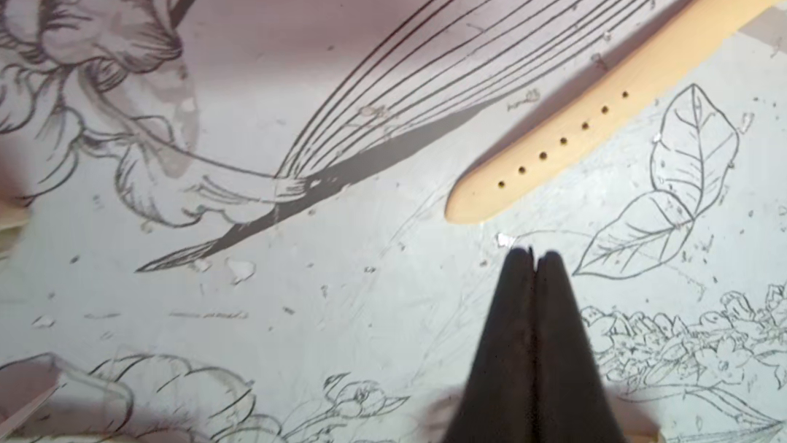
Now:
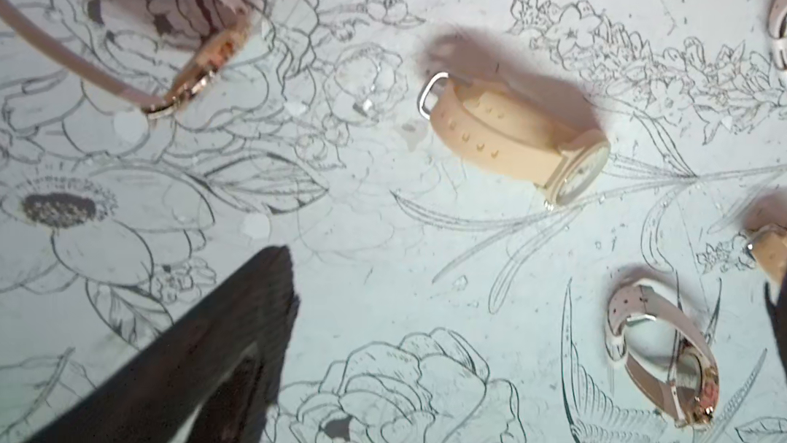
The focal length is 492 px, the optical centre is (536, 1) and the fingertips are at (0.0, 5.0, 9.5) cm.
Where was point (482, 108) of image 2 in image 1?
out of view
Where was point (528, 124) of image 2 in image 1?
out of view
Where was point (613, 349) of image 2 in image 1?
out of view
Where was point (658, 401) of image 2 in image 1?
out of view
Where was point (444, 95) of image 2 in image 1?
out of view
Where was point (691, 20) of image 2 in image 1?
[722, 276]
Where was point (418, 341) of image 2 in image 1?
out of view
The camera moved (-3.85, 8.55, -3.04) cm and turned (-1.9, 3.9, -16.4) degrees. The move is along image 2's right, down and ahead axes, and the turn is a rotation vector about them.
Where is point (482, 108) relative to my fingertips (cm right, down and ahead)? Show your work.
Same point in image 1: out of view, so can't triangulate
Depth by eye ~ 18.5 cm
Right of the camera ~ -2.0 cm
Down from the camera ~ 3.8 cm
From the fingertips = (right, down, depth) - fingertips = (-2.0, 3.8, 18.5) - (0.0, 5.0, 9.5) = (-2.0, -1.2, 9.0) cm
Would closing now pinch that exact spot? no
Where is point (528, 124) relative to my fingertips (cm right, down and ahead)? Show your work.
Same point in image 1: out of view, so can't triangulate
Depth by eye ~ 19.3 cm
Right of the camera ~ -0.3 cm
Down from the camera ~ 4.5 cm
From the fingertips = (right, down, depth) - fingertips = (-0.3, 4.5, 19.3) - (0.0, 5.0, 9.5) = (-0.3, -0.5, 9.8) cm
Would closing now pinch that exact spot? no
